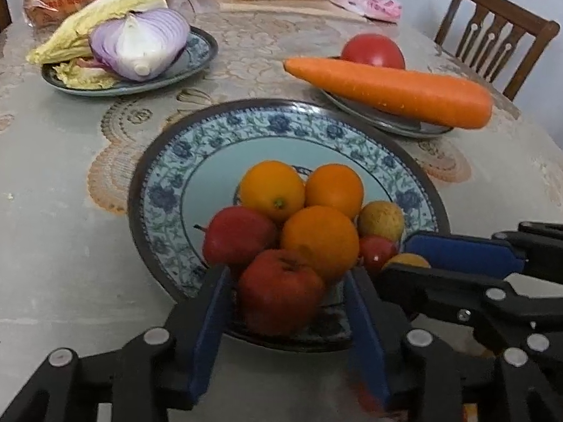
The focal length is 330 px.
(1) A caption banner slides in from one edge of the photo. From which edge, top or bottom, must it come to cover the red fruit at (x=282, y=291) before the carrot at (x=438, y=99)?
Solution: Bottom.
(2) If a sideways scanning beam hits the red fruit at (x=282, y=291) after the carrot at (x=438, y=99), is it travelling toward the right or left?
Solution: Left.
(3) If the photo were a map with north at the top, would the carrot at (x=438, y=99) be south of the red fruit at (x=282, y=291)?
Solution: No.
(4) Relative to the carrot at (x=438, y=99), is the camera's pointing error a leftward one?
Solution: Yes.
